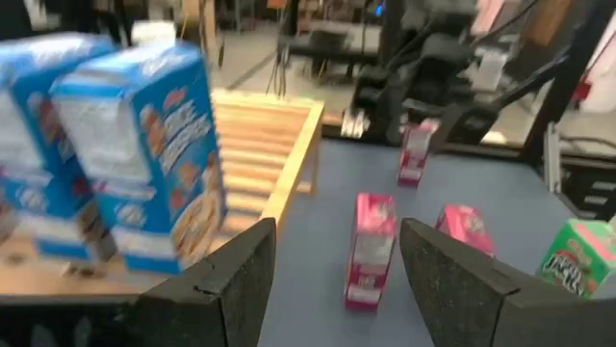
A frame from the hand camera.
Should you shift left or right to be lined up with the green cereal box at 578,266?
right
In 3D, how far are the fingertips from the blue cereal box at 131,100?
0.103 metres
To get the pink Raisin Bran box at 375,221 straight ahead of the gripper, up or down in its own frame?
down
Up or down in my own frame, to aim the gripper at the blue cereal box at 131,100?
up
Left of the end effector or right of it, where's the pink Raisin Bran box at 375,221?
right
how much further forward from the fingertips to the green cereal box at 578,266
0.184 metres
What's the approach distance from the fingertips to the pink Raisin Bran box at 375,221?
0.196 metres
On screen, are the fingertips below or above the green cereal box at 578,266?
above
